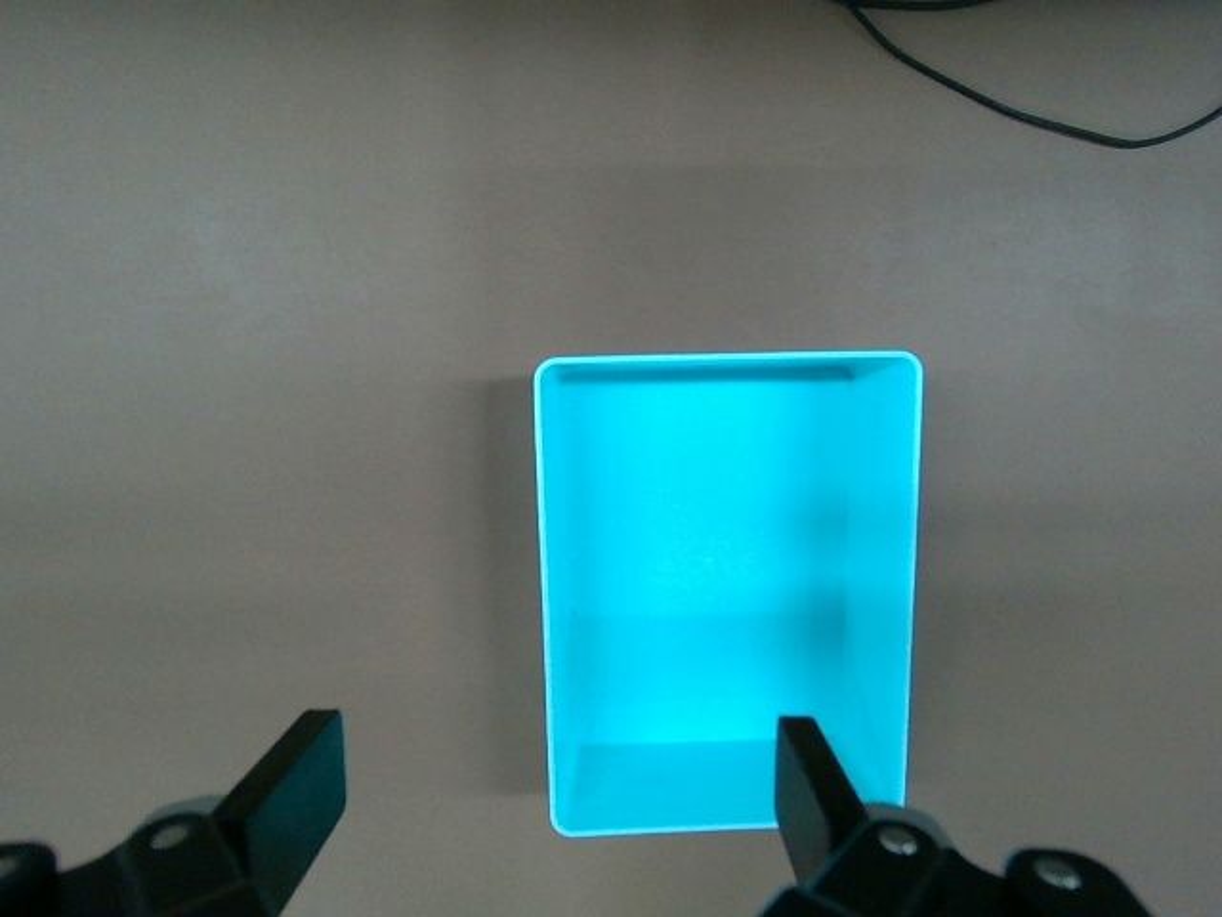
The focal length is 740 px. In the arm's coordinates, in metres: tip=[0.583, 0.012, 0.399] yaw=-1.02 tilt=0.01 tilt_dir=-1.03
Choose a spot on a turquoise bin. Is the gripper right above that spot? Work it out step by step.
Turquoise bin: at (728, 495)
Spot straight below the gripper: (590, 481)
Gap right in the image ≈ 0.104 m
Gap up in the image ≈ -0.012 m
Image right, in the arm's axes = (cos(yaw), sin(yaw)) = (cos(-1.02), sin(-1.02)) = (0.523, -0.852)
Image up, in the arm's axes = (-sin(yaw), cos(yaw)) = (0.852, 0.523)
Move = gap right · image right + gap up · image up = 0.104 · (0.523, -0.852) + (-0.012) · (0.852, 0.523) = (0.044, -0.095) m
Target = tip + move = (0.583, 0.012) + (0.044, -0.095) = (0.627, -0.083) m
Distance to move = √(0.044² + (-0.095)²) = 0.105 m
Lined up (within 0.02 m)? 0.105 ≥ 0.02, so no
